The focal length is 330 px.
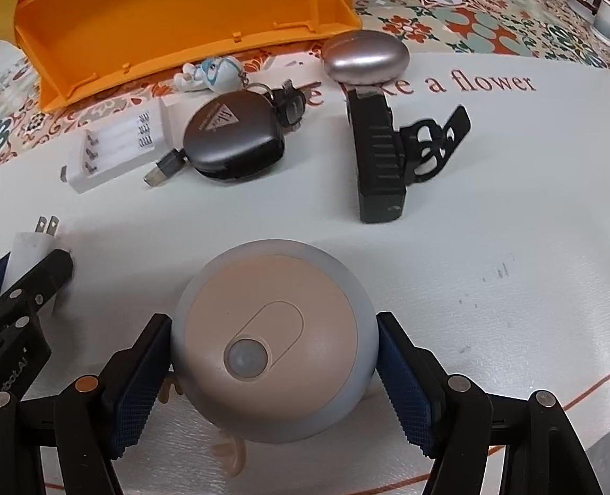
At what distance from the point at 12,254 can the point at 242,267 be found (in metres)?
0.154

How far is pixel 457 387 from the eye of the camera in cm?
7.5

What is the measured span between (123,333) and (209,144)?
0.105 metres

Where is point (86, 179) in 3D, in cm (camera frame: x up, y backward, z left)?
(4.3, -17.1, 13.8)

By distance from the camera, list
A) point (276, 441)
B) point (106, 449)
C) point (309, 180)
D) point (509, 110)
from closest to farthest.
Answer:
point (106, 449), point (276, 441), point (309, 180), point (509, 110)

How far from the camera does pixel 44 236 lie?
14.0 centimetres

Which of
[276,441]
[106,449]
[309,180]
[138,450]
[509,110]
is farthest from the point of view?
[509,110]

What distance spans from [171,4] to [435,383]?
0.263 metres

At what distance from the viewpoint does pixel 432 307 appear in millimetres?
141

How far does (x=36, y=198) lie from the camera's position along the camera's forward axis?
0.180 metres

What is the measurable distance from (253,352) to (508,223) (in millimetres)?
150

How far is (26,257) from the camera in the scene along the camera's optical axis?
0.443 feet

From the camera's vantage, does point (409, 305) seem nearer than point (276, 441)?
No

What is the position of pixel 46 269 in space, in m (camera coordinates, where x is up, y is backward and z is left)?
(-0.012, -0.124, 0.125)

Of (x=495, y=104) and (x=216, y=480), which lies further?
(x=495, y=104)

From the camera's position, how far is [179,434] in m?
0.121

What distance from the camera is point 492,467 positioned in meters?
0.107

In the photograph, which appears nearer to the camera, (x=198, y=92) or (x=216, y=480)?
(x=216, y=480)

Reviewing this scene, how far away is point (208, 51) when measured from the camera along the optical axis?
0.208m

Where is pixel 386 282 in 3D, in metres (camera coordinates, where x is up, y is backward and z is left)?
(-0.016, -0.147, -0.038)

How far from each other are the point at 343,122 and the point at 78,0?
8.31 inches

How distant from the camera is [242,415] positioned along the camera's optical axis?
3.47 inches

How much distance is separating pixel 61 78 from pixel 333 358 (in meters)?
0.290
